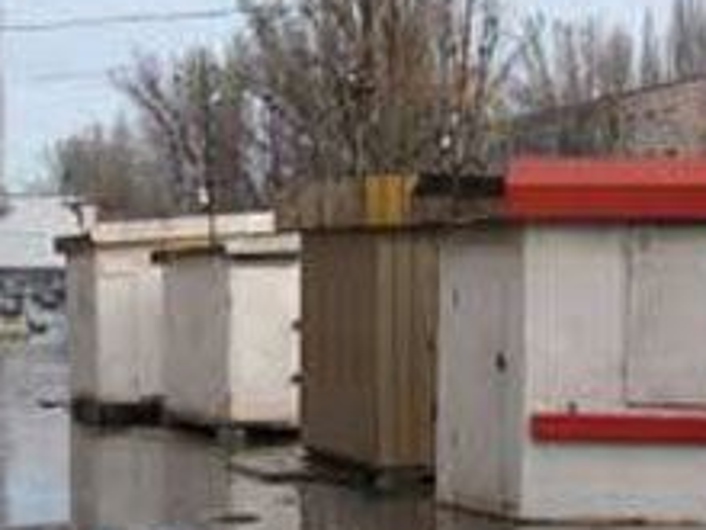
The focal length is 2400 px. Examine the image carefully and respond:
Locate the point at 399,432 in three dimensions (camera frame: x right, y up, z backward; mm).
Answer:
(407, -1454, -20987)

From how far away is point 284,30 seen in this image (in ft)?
166

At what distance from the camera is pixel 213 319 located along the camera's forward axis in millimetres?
29679

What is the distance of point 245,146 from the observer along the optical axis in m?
72.0

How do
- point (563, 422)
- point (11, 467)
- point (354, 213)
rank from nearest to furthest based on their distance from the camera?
1. point (563, 422)
2. point (354, 213)
3. point (11, 467)

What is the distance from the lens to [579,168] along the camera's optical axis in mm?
17254

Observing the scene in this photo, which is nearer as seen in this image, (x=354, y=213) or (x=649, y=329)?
(x=649, y=329)

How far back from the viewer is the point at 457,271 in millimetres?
18698

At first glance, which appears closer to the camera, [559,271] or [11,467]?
[559,271]

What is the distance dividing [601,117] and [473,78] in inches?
1280

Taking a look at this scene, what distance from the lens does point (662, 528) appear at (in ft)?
55.6

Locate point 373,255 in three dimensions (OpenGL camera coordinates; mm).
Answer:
(185, 85, -21183)

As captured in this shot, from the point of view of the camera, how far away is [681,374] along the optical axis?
1725 cm

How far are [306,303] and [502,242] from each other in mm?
5903

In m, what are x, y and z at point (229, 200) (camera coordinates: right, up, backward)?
(-3.67, 1.92, -71.75)

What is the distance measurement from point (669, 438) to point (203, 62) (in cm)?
5914

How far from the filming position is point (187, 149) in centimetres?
7635

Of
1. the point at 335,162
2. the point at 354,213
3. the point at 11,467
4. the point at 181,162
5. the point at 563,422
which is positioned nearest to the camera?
the point at 563,422

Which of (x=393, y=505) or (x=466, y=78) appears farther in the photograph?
(x=466, y=78)

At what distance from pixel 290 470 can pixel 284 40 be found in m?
28.6

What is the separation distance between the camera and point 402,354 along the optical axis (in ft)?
68.2

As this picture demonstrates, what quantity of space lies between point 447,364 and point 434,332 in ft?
4.56

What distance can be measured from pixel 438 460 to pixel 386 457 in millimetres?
1579
